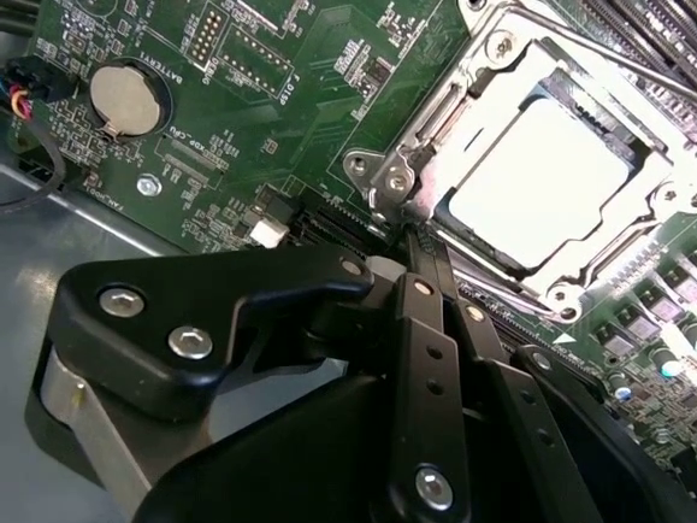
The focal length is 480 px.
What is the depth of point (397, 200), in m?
0.152
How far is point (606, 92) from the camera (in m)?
0.134
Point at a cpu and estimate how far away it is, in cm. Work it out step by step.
Pixel: (543, 163)
Endpoints: (493, 246), (590, 132)
Size in pixels = sqrt((590 - 493)^2 + (246 - 132)^2) = 150 px
Physical size: about 4.4 cm
Distance from the camera = focal length * physical size / size in pixels = 480 * 4.4 / 150 = 14.1 cm
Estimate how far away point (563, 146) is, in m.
0.137
